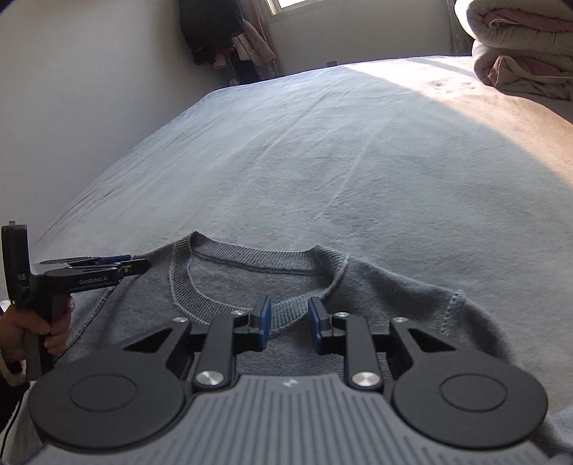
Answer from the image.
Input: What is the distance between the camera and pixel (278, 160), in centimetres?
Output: That's 39.7 centimetres.
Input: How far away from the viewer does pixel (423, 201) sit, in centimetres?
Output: Pixel (423, 201) sits about 23.2 centimetres away.
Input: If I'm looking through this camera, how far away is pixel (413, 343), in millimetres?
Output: The camera is 69 millimetres from pixel (413, 343).
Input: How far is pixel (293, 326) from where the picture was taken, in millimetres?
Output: 177 millimetres or so.
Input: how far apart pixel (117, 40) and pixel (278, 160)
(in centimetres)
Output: Around 201.1 centimetres.
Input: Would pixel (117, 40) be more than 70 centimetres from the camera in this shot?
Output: yes
